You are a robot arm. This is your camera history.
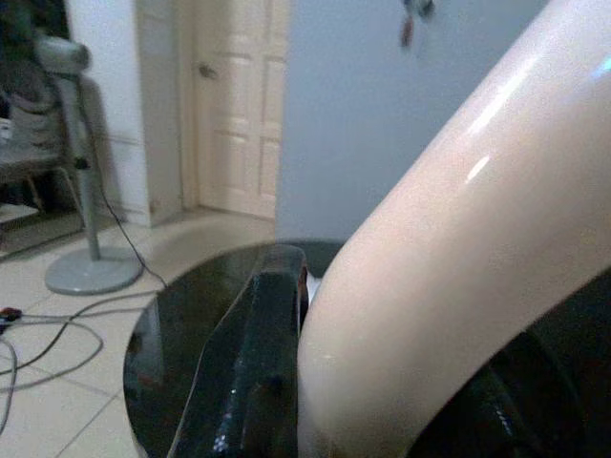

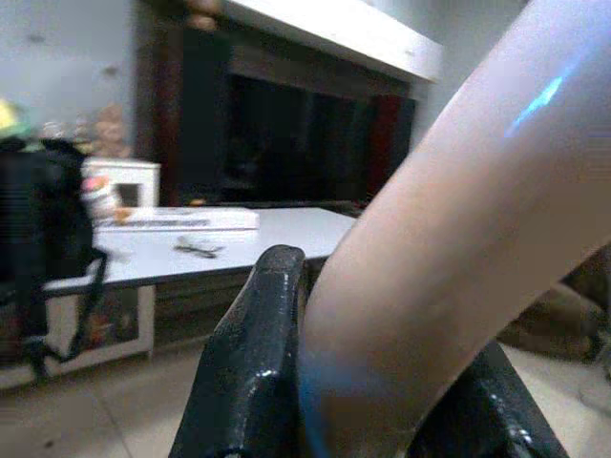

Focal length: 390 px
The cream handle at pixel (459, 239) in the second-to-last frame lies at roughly 67 millimeters from the camera.
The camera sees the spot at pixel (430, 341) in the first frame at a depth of 70 millimeters.
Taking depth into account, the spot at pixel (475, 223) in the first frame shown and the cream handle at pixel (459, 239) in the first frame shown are 4 millimeters apart.
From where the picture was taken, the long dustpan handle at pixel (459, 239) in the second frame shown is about 76 millimeters away.
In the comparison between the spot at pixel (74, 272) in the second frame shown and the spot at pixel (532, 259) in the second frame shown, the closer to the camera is the spot at pixel (532, 259) in the second frame shown.
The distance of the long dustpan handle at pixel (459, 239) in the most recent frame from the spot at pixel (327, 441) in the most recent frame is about 44 millimeters.
